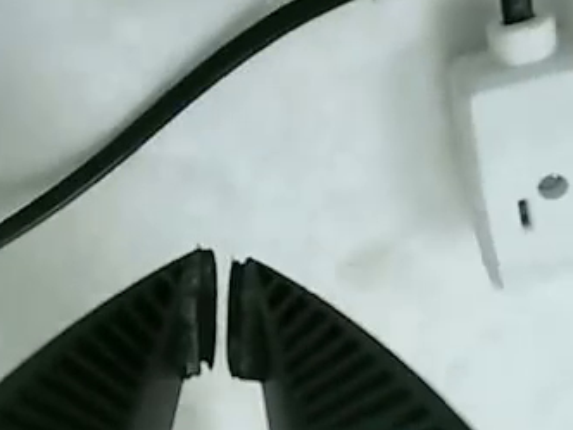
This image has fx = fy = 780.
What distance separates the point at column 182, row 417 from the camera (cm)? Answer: ~22 cm.
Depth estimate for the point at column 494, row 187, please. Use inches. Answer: ~6 in.
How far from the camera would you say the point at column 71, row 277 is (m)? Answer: ~0.19 m.
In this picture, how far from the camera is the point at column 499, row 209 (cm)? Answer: ~16 cm.
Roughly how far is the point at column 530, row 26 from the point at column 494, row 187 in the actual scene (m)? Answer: ~0.03 m.
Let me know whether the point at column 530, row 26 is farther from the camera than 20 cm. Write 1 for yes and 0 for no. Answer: 0
